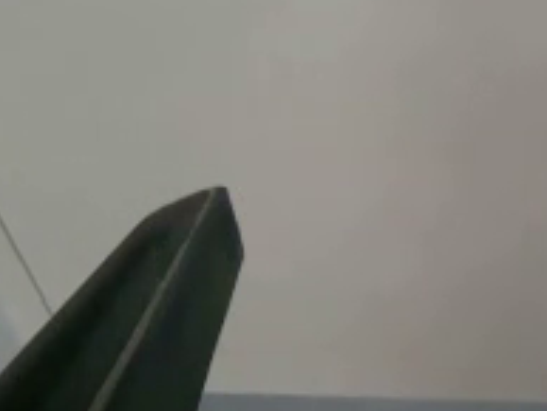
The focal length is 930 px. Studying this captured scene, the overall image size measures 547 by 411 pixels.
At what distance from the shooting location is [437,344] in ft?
2.230

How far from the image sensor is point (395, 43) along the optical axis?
51.5 cm

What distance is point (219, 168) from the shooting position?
61.5cm

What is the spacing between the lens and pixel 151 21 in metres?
0.551

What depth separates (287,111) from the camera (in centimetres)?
56.8

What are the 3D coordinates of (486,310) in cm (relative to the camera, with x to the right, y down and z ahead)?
(15.0, 7.5, 64.4)

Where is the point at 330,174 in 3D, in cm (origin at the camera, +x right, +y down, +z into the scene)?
(3.6, -1.9, 59.3)

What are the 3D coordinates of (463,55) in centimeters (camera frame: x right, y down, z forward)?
(10.4, -8.4, 50.8)

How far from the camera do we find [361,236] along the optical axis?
0.623m

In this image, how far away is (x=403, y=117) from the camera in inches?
21.56

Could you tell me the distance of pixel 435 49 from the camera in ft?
1.675

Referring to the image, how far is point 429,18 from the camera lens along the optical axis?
1.635 feet
